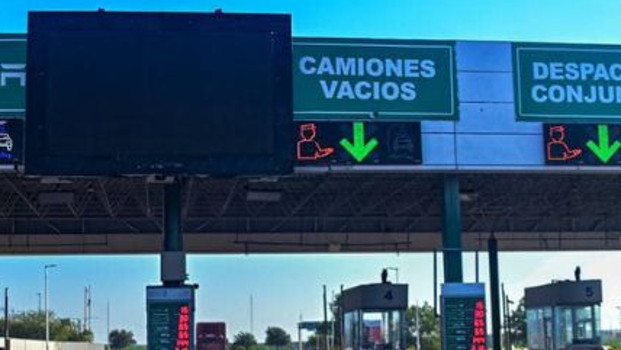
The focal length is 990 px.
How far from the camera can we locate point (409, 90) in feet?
67.5

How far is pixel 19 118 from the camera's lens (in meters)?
19.2

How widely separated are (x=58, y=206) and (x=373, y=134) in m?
11.8

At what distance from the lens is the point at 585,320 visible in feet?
91.2

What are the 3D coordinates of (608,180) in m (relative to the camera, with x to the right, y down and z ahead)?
(7.50, 0.16, 25.24)

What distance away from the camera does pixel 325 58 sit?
20.2 meters

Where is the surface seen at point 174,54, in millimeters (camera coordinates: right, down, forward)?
(-2331, -2062, 16933)

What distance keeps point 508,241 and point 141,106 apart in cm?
2188

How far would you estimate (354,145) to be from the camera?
19920 mm

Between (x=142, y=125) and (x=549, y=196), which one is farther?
(x=549, y=196)

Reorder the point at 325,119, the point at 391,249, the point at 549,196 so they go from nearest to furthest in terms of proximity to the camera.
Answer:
the point at 325,119
the point at 549,196
the point at 391,249

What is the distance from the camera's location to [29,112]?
650 inches

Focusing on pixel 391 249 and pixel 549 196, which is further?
pixel 391 249

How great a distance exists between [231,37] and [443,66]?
5.51 m

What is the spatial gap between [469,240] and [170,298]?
17.5 m

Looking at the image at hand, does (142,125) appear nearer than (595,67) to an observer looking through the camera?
Yes

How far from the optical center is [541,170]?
20.9m

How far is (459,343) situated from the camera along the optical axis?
20.8 meters

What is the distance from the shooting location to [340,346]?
2940cm

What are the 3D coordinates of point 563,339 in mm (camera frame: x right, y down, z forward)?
(7202, 4678, 28287)

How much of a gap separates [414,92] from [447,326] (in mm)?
4948

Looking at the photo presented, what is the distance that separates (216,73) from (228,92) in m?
0.38

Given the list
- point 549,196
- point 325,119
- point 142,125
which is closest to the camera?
point 142,125
